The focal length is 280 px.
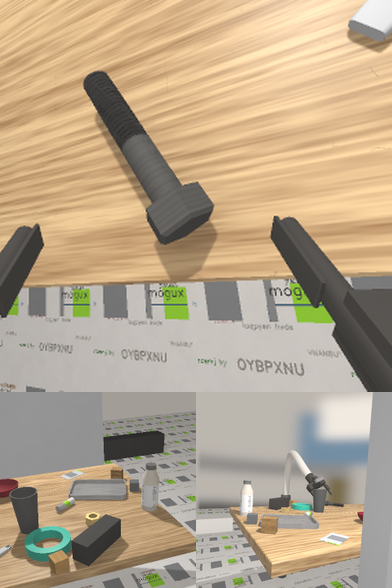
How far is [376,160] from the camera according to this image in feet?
0.463

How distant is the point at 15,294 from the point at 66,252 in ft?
0.357

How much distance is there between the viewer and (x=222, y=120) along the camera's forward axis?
165mm

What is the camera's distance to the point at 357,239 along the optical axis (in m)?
0.140

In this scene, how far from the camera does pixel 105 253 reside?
0.179 metres

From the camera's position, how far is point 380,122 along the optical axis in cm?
14.2

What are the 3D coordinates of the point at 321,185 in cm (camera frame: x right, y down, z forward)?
(5.9, -0.6, 14.7)

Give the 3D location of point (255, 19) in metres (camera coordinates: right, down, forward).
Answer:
(0.035, -0.107, 0.166)

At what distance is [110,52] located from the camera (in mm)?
199

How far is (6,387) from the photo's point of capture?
43.57 inches

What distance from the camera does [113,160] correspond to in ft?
0.611

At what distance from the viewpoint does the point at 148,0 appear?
0.636 feet

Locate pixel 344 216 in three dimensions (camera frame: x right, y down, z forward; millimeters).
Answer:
(66, 8, 142)
